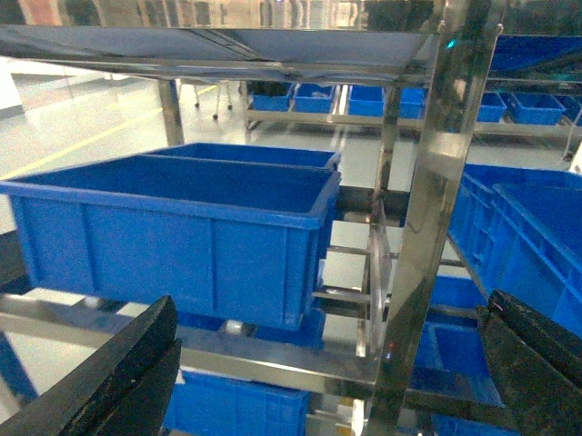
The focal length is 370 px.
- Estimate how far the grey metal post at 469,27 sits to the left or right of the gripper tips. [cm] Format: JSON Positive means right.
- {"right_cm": 10.6}
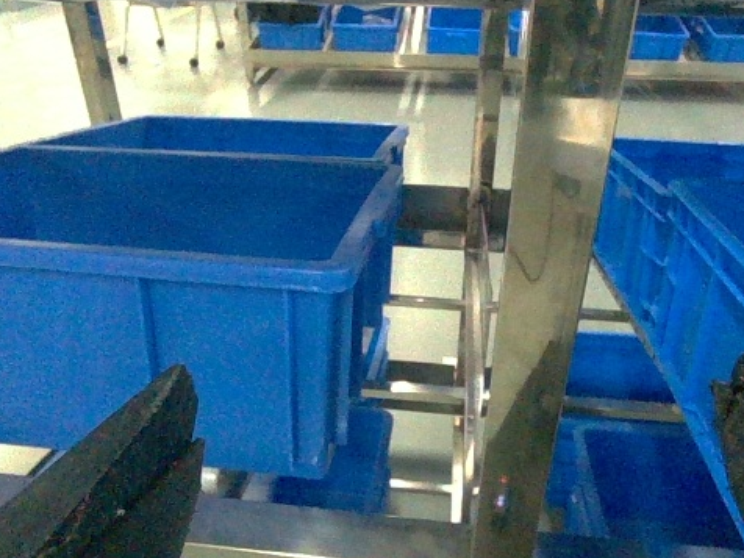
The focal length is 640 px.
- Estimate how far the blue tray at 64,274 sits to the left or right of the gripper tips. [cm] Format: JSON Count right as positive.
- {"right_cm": -23.4}
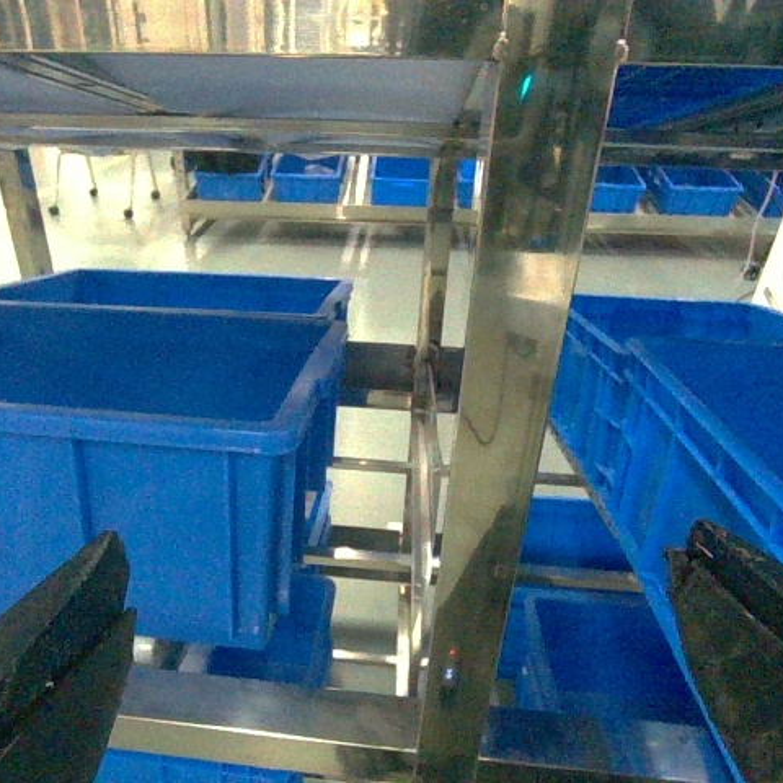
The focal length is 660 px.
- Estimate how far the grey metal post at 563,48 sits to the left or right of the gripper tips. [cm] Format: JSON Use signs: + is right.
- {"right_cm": 5.9}
